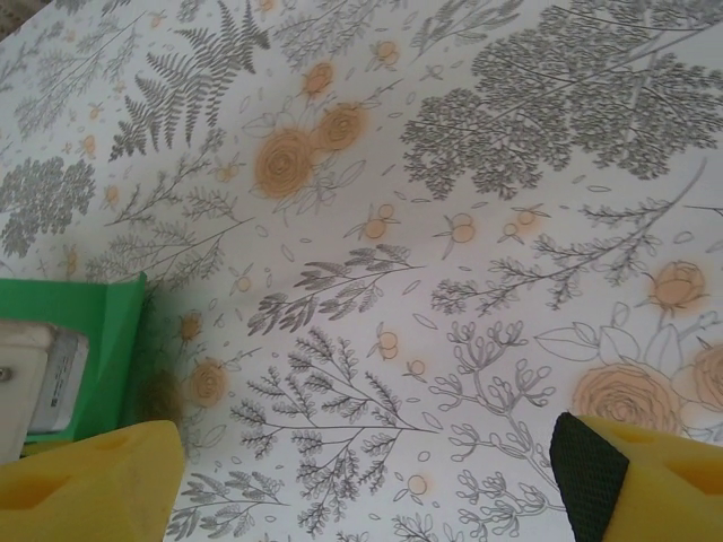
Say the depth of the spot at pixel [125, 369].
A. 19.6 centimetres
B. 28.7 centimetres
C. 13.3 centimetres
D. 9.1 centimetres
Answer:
B. 28.7 centimetres
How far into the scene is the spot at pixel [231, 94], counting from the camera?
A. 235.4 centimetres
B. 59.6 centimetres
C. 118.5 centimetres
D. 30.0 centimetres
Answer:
D. 30.0 centimetres
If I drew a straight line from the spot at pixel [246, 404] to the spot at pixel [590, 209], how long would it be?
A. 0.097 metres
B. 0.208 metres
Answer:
B. 0.208 metres
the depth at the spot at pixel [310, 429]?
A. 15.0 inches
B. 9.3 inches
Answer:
B. 9.3 inches
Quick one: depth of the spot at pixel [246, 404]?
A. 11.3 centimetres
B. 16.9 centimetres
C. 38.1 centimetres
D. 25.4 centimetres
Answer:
D. 25.4 centimetres
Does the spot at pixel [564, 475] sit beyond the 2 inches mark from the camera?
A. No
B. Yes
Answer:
B. Yes
